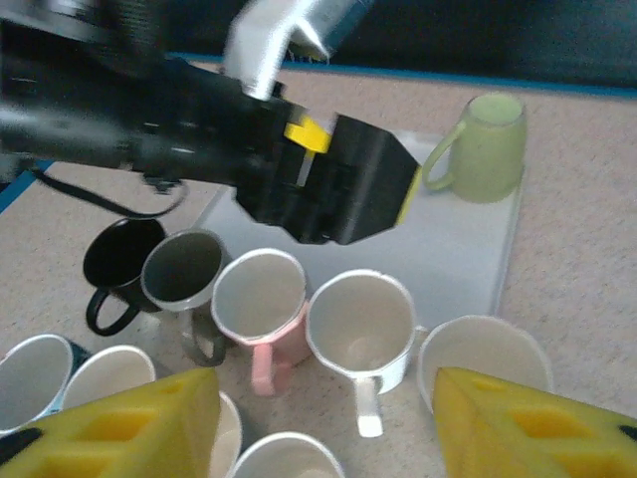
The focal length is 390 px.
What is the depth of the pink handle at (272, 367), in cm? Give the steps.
Physical size ~ 3.5 cm
Endpoints: (272, 347), (272, 394)
Apparent size = 394 - 347 = 47 px
Distance = focal length * physical size / apparent size = 390 * 3.5 / 47 = 29.0 cm
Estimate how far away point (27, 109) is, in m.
0.142
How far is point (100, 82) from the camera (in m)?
0.153
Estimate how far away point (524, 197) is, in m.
0.456
